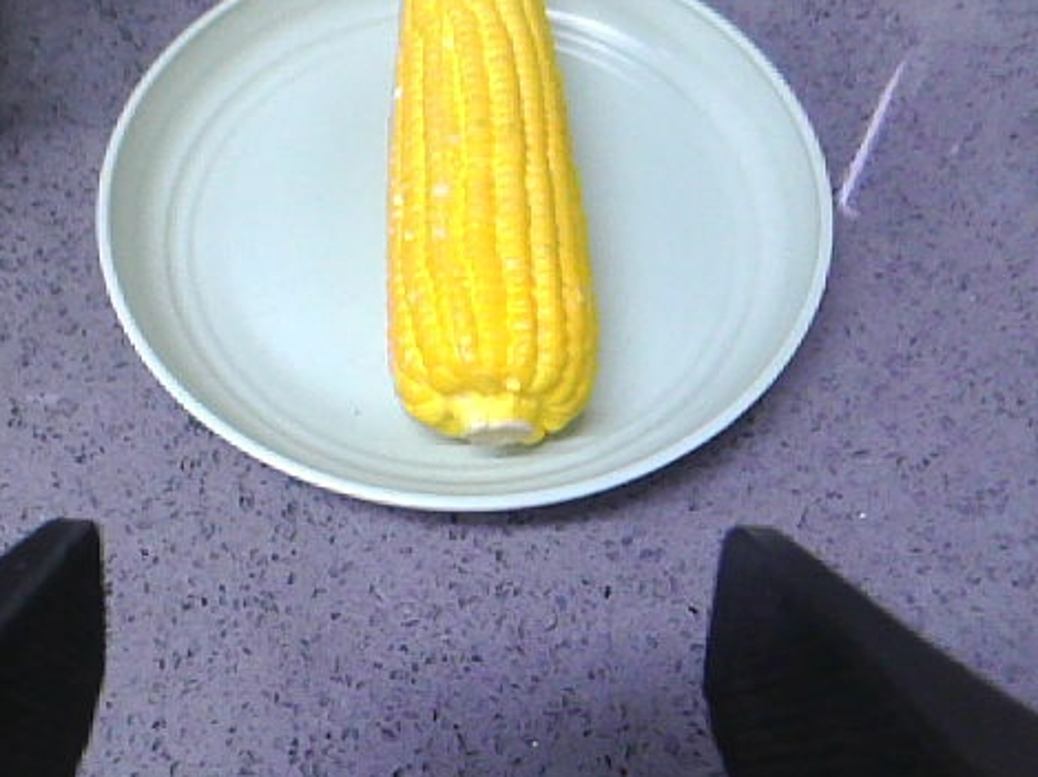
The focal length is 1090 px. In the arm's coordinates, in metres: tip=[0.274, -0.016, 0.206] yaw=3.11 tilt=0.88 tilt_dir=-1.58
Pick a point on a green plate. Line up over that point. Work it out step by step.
Green plate: pixel (244, 257)
Spot straight below the gripper: (421, 775)
Error right in the picture ≈ -0.050 m
Error up in the picture ≈ 0.134 m
Picture right, in the arm's axes = (cos(yaw), sin(yaw)) = (cos(3.11), sin(3.11)) = (-1.000, 0.032)
Picture up, in the arm's axes = (-sin(yaw), cos(yaw)) = (-0.032, -1.000)
Move = error right × picture right + error up × picture up = -0.050 × (-1.000, 0.032) + 0.134 × (-0.032, -1.000) = (0.046, -0.136) m
Goal = tip + move = (0.274, -0.016) + (0.046, -0.136) = (0.320, -0.152) m
Distance to move = √(0.046² + (-0.136)²) = 0.144 m
Lined up to begin with (within 0.02 m)? 0.144 ≥ 0.02, so no
